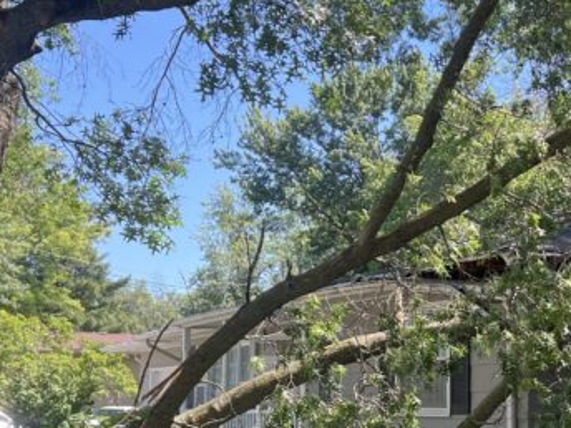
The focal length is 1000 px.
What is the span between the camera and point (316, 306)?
24.8 ft

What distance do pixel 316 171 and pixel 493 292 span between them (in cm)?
2182

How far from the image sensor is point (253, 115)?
9245 millimetres

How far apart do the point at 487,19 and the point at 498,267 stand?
2.82 meters

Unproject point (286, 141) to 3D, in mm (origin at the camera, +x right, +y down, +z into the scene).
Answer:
(80, -2123, 30344)

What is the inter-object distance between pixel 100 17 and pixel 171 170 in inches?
74.4

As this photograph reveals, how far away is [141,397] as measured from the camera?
42.1 ft

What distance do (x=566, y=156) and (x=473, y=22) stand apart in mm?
1215

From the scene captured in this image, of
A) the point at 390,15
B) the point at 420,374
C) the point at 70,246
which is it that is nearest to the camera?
the point at 420,374

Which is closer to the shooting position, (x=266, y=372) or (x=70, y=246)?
(x=266, y=372)

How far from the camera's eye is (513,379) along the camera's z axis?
21.9 ft

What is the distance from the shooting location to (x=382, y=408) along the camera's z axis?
7.19 metres

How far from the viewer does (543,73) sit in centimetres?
775

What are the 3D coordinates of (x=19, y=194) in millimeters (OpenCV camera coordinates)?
(-6325, -408, 25502)

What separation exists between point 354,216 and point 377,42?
69.5 inches

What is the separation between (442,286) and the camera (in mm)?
8082

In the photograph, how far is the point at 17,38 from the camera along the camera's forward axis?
841cm

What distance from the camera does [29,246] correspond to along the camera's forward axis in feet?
102

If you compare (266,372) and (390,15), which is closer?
(266,372)

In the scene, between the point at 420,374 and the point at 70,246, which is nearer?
the point at 420,374

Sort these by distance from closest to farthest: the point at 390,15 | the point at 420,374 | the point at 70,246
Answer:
the point at 420,374 < the point at 390,15 < the point at 70,246

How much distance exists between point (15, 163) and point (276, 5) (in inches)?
338

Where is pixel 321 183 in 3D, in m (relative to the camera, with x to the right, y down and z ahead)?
(1.05, -0.86, 28.69)
